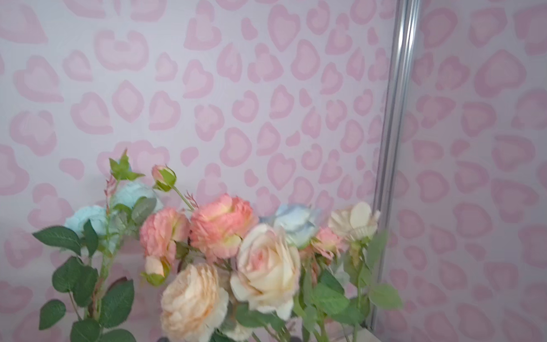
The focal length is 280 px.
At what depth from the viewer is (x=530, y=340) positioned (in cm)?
58.5

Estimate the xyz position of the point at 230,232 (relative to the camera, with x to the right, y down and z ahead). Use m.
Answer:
(-0.044, 0.058, 0.271)

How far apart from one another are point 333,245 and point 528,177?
41.1cm

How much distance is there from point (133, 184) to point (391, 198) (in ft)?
2.15

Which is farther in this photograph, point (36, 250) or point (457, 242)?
point (457, 242)

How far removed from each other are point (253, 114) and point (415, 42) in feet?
1.33

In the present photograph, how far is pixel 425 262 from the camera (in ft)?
2.40

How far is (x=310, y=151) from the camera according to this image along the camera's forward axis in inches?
25.94

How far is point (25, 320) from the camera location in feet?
1.29

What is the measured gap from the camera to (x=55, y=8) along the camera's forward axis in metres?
0.37

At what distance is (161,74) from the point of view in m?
0.47

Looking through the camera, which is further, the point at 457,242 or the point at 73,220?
the point at 457,242

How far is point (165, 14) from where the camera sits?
0.46 meters

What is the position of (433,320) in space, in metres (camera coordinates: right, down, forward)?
(0.377, 0.338, 0.726)

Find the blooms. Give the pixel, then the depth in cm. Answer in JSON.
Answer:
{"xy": [263, 266], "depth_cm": 25.1}

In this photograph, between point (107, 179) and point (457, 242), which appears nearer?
point (107, 179)

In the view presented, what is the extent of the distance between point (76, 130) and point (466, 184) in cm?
74.9

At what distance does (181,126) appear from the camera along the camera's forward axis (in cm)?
49.6
